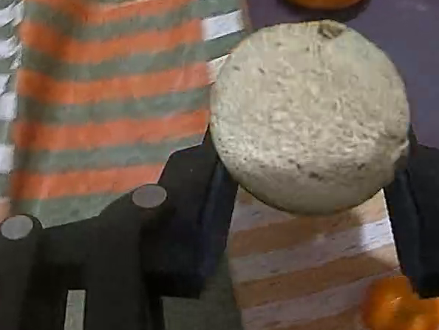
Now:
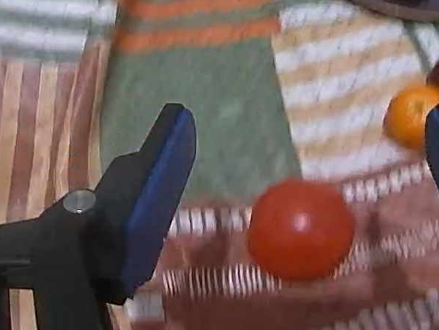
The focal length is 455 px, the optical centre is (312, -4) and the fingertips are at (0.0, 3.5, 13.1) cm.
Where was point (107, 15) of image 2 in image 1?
[3, 159]
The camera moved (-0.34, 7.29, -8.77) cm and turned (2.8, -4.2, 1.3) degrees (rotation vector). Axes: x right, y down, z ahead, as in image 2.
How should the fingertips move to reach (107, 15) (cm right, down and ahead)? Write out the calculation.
In image 1: (3, 159)
Lens distortion: too large to triangulate
Depth by eye ≈ 25.2 cm
Right of the camera ≈ -12.3 cm
Down from the camera ≈ 1.2 cm
From the fingertips = (right, down, depth) - fingertips = (-12.3, 1.2, 25.2) - (0.0, 3.5, 13.1) = (-12.3, -2.3, 12.1) cm
Between the fingers? no
